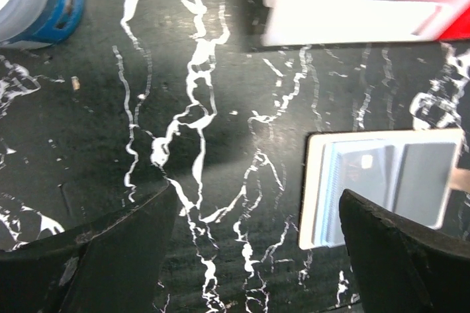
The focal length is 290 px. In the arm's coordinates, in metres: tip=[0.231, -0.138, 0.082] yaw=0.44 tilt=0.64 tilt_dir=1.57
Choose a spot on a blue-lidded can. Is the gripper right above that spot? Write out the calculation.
Blue-lidded can: pixel (30, 21)
Spot straight below the gripper: (229, 154)
Error right in the picture ≈ -0.088 m
Error up in the picture ≈ 0.078 m
Picture right, in the arm's axes = (cos(yaw), sin(yaw)) = (cos(0.44), sin(0.44)) = (0.905, 0.426)
Picture up, in the arm's axes = (-sin(yaw), cos(yaw)) = (-0.426, 0.905)
Move = error right × picture right + error up × picture up = -0.088 × (0.905, 0.426) + 0.078 × (-0.426, 0.905) = (-0.113, 0.033) m
New position = tip + move = (0.231, -0.138) + (-0.113, 0.033) = (0.118, -0.105) m
Length of the move = √((-0.113)² + 0.033²) = 0.118 m
Lined up (within 0.02 m)? 0.118 ≥ 0.02, so no
